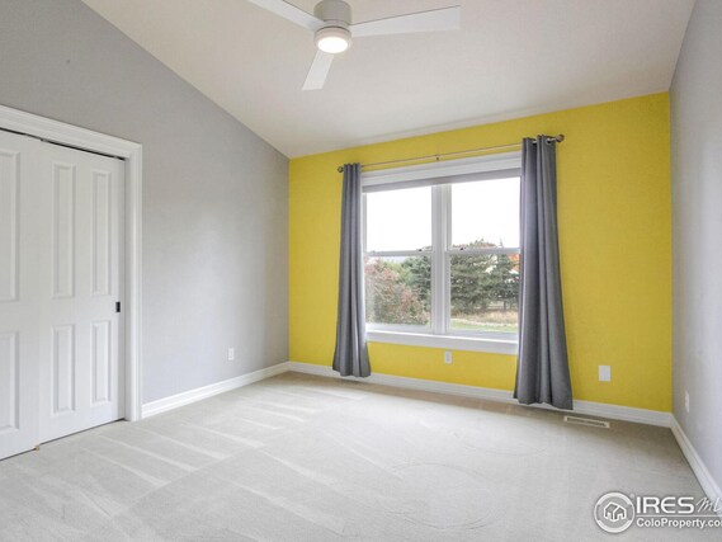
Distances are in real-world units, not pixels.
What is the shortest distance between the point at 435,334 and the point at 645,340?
173 cm

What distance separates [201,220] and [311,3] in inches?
83.1

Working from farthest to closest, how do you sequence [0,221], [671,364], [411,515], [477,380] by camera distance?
[477,380] > [671,364] > [0,221] > [411,515]

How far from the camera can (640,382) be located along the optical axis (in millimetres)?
3415

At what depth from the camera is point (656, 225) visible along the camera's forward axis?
132 inches

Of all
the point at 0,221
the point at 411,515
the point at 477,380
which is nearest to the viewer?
the point at 411,515

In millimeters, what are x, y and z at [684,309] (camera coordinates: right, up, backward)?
(2158, -255, -2915)

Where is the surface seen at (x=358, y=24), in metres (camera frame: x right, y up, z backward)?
(-0.02, 1.29, -2.21)

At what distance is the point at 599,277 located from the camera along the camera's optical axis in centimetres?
354

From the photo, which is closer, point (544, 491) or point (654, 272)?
point (544, 491)

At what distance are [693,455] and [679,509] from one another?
0.60 meters

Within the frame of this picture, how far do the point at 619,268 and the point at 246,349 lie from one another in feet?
11.7

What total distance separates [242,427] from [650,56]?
397 cm

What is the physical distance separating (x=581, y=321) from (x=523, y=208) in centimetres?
107

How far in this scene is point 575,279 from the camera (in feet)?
11.9

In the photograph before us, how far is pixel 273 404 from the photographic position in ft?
12.5

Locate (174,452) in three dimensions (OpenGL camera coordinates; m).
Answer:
(-1.25, -1.21, -2.77)

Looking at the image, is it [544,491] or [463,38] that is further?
[463,38]

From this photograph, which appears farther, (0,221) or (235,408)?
(235,408)

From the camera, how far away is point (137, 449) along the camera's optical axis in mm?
2804

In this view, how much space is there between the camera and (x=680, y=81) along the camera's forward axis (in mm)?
2948

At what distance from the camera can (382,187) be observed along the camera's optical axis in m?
4.55

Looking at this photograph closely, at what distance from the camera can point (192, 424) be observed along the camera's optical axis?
10.7ft
